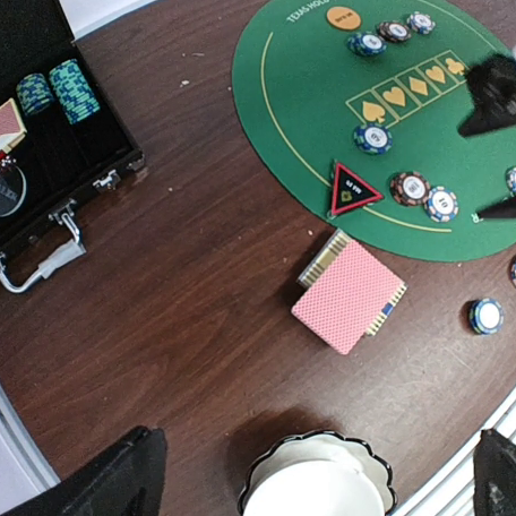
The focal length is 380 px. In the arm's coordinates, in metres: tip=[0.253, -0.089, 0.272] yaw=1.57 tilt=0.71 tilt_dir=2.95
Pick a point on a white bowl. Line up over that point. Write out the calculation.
White bowl: pixel (320, 489)
Going straight down, the gripper lands at: (270, 387)
Gap right in the image ≈ 0.037 m
Gap up in the image ≈ -0.078 m
Image right, in the arm's axes = (cos(yaw), sin(yaw)) = (cos(1.57), sin(1.57)) = (0.001, 1.000)
Image up, in the arm's axes = (-sin(yaw), cos(yaw)) = (-1.000, 0.001)
Move = gap right * image right + gap up * image up = 0.037 * (0.001, 1.000) + (-0.078) * (-1.000, 0.001) = (0.078, 0.037) m
New position = tip + move = (0.253, -0.089) + (0.078, 0.037) = (0.331, -0.052) m
Length of the move = sqrt(0.078^2 + 0.037^2) = 0.086 m
Lined up already (within 0.02 m)? 0.086 >= 0.02, so no
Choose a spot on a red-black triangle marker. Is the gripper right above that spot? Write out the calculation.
Red-black triangle marker: pixel (353, 192)
Going straight down, the gripper lands at: (270, 387)
Gap right in the image ≈ 0.080 m
Gap up in the image ≈ 0.198 m
Image right, in the arm's axes = (cos(yaw), sin(yaw)) = (cos(1.57), sin(1.57)) = (0.001, 1.000)
Image up, in the arm's axes = (-sin(yaw), cos(yaw)) = (-1.000, 0.001)
Move = gap right * image right + gap up * image up = 0.080 * (0.001, 1.000) + 0.198 * (-1.000, 0.001) = (-0.198, 0.080) m
New position = tip + move = (0.253, -0.089) + (-0.198, 0.080) = (0.055, -0.009) m
Length of the move = sqrt((-0.198)^2 + 0.080^2) = 0.214 m
Lined up (within 0.02 m)? 0.214 >= 0.02, so no
